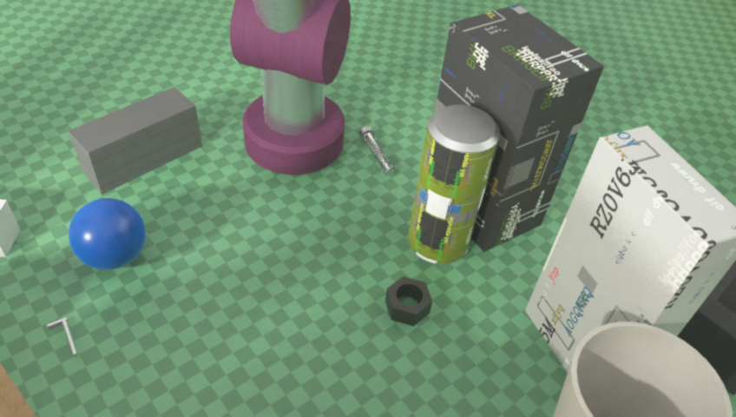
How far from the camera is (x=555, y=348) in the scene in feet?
1.607

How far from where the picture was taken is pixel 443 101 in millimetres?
532

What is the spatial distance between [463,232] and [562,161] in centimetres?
10.1

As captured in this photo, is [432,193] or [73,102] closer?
[432,193]

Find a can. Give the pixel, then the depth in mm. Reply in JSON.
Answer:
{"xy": [451, 182], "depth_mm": 471}

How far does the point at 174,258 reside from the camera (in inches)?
20.88

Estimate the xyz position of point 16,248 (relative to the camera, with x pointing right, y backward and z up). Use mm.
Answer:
(-288, -526, -32)

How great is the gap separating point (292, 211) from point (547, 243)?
0.750ft

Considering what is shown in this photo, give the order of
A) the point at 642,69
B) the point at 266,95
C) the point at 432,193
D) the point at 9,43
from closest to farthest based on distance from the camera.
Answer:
1. the point at 432,193
2. the point at 266,95
3. the point at 9,43
4. the point at 642,69

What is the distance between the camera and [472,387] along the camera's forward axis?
1.536 ft

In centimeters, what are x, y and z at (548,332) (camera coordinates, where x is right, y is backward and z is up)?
(13.9, -49.2, -9.5)

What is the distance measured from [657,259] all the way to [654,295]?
0.024 m

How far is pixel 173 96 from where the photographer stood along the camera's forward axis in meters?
0.597

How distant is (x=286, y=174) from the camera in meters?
0.602

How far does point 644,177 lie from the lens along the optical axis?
14.29 inches

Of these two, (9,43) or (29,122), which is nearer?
(29,122)

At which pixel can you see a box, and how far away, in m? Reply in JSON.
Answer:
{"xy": [633, 244], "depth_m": 0.382}

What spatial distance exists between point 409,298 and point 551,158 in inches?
6.28

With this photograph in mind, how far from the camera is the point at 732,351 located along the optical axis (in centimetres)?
46.2
